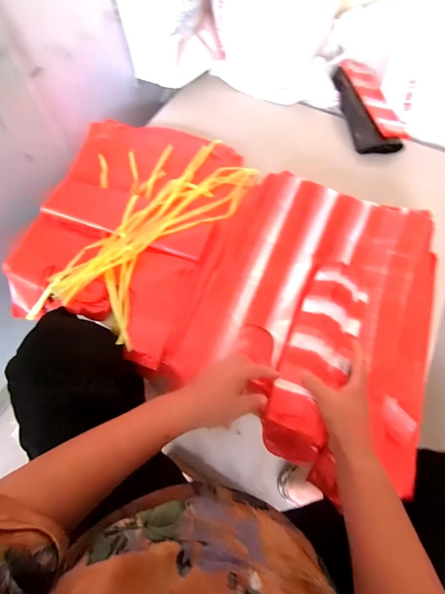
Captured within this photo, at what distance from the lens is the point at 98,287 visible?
0.547m

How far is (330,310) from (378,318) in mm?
110

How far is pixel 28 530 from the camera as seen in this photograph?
0.875ft

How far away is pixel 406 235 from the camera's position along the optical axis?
0.626m

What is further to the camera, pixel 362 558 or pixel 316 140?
pixel 316 140

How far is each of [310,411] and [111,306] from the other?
0.367m

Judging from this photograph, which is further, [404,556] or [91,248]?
[91,248]

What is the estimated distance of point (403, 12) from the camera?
828mm

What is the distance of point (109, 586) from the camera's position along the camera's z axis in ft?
0.683

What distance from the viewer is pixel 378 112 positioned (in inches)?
32.13

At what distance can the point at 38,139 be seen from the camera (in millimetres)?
582

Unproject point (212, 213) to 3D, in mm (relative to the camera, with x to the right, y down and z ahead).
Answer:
(-27, -184, 644)

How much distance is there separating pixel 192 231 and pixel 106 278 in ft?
0.653

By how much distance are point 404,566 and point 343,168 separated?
75.8 cm

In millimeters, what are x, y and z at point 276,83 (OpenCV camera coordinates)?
(149, -610, 844)

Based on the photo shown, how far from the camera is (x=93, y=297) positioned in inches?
21.49

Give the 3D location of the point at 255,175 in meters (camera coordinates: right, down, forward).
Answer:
(0.071, -0.285, 0.692)

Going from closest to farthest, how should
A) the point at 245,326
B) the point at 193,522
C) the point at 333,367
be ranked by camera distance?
1. the point at 193,522
2. the point at 333,367
3. the point at 245,326

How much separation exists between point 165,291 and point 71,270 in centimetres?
19.7

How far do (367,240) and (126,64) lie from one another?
0.756 m

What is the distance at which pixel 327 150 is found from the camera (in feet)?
2.598

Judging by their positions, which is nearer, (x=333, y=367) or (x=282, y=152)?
(x=333, y=367)

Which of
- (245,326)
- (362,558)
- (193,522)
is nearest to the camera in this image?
(193,522)
